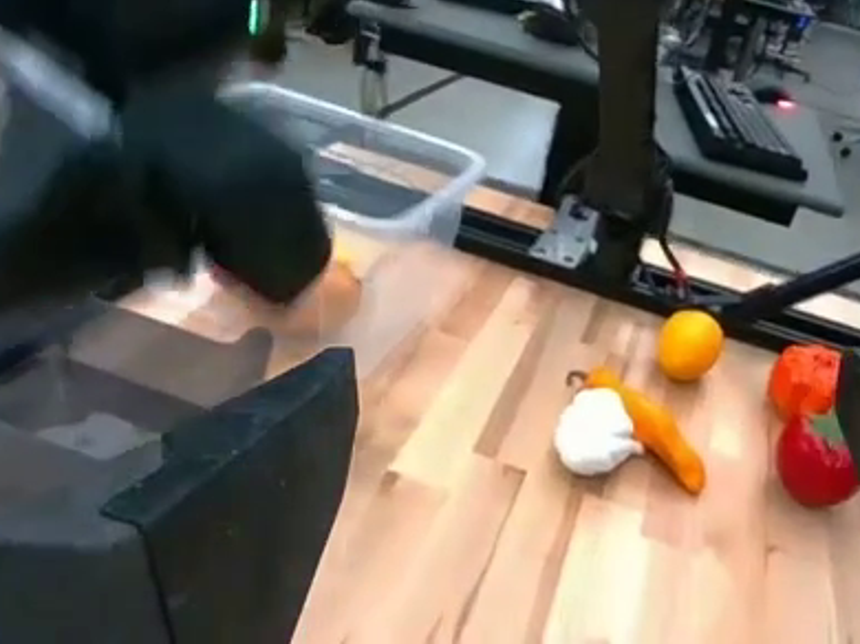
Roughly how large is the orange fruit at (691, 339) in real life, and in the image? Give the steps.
True span ≈ 6.4 cm
Edges: (691, 309), (691, 380)
Apparent span = 380 − 309 = 71 px
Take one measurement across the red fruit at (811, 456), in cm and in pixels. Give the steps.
True span ≈ 6.5 cm
Edges: (796, 417), (829, 503)
Apparent span = √((829 − 796)² + (503 − 417)²) = 92 px
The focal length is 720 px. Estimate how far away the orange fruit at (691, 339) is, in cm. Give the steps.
Depth = focal length × true span ÷ apparent span = 720 × 6.4 ÷ 71 = 64.9 cm
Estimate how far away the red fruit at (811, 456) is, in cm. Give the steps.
Depth = focal length × true span ÷ apparent span = 720 × 6.5 ÷ 92 = 50.9 cm
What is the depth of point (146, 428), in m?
0.47
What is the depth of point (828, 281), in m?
0.69
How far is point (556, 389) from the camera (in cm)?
60.6
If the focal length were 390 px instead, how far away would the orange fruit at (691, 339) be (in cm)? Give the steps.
Depth = focal length × true span ÷ apparent span = 390 × 6.4 ÷ 71 = 35.2 cm
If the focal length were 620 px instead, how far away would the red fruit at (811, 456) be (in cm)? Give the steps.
Depth = focal length × true span ÷ apparent span = 620 × 6.5 ÷ 92 = 43.8 cm
